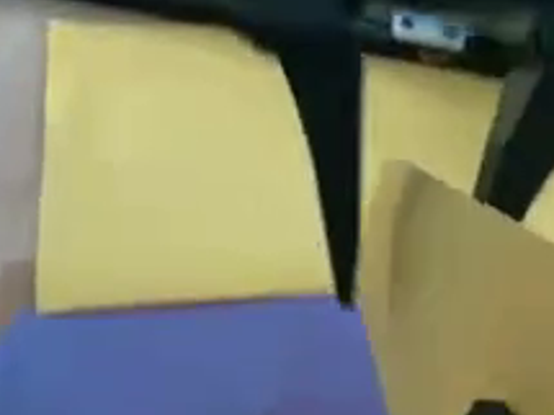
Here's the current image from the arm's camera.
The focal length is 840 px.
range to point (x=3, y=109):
53.9 cm
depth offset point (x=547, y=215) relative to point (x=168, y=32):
-8.8 cm
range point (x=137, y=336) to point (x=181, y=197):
9.6 cm
